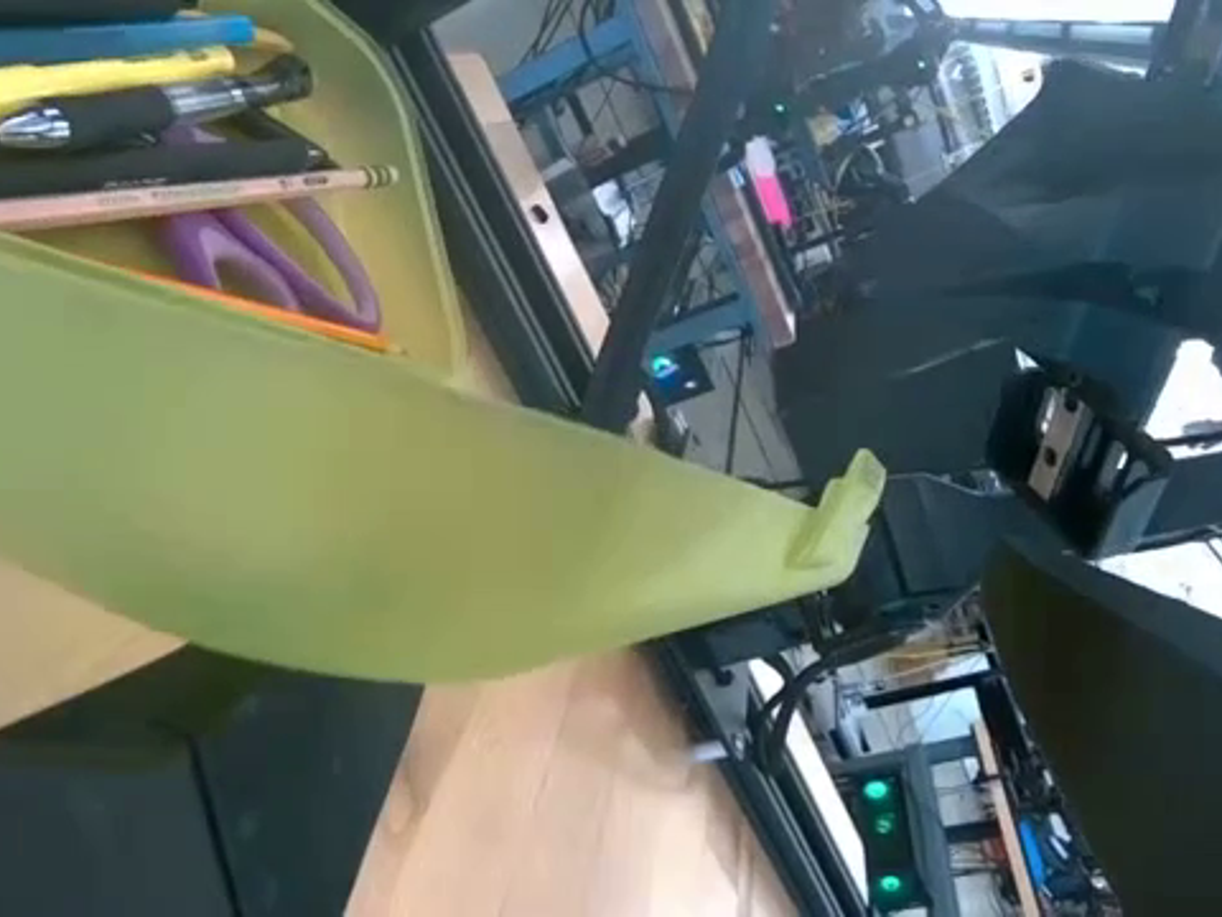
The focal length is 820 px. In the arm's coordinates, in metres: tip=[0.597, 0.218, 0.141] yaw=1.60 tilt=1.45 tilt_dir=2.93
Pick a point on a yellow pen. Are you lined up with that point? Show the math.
Yellow pen: pixel (6, 100)
Spot straight below the gripper: (17, 838)
Error right in the picture ~ -0.101 m
Error up in the picture ~ 0.103 m
Picture right, in the arm's axes = (cos(yaw), sin(yaw)) = (cos(1.60), sin(1.60)) = (-0.029, 1.000)
Picture up, in the arm's axes = (-sin(yaw), cos(yaw)) = (-1.000, -0.029)
Move = error right * picture right + error up * picture up = -0.101 * (-0.029, 1.000) + 0.103 * (-1.000, -0.029) = (-0.100, -0.104) m
Goal = tip + move = (0.597, 0.218) + (-0.100, -0.104) = (0.497, 0.114) m
Distance to move = sqrt((-0.100)**2 + (-0.104)**2) = 0.144 m
Lined up (within 0.02 m)? 0.144 >= 0.02, so no
